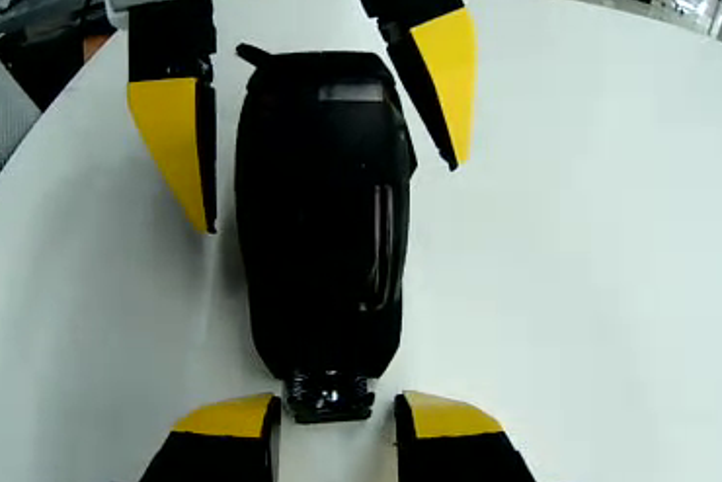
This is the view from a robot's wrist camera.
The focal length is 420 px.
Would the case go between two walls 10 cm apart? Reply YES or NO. YES
